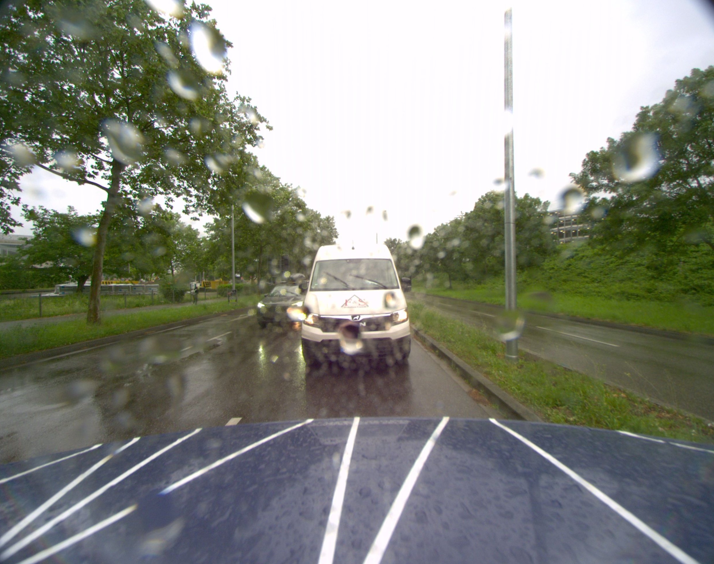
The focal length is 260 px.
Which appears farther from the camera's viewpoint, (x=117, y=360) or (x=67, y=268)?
(x=67, y=268)

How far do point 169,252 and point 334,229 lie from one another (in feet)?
125

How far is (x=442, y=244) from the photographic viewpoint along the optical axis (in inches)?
1448

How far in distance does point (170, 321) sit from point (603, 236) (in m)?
19.6

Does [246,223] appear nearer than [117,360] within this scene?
No

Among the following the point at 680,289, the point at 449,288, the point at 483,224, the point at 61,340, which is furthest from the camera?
the point at 449,288

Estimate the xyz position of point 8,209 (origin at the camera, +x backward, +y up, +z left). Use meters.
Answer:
(-9.02, 2.47, 11.84)

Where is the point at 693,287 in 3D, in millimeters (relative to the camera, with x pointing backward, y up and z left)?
(-13885, -282, -17749)

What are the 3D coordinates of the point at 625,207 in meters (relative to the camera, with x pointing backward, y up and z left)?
(-10.17, 2.86, -10.32)

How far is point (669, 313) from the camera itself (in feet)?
35.0

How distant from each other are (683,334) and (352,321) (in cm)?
1080

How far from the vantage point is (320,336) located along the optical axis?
14.0 ft

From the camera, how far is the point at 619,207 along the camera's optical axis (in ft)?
33.4

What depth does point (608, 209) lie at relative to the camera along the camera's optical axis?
1074cm

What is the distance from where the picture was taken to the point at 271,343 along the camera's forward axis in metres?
7.54

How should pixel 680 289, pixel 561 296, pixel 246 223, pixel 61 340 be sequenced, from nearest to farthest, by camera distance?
pixel 61 340 < pixel 680 289 < pixel 561 296 < pixel 246 223

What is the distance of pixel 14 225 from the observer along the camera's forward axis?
9177 mm

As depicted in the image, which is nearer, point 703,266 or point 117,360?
point 117,360

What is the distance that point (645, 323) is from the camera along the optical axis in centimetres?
939

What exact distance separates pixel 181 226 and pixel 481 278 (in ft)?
160

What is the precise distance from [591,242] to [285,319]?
1408 centimetres

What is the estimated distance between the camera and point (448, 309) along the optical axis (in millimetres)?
16866

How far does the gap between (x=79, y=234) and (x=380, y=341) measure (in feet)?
100
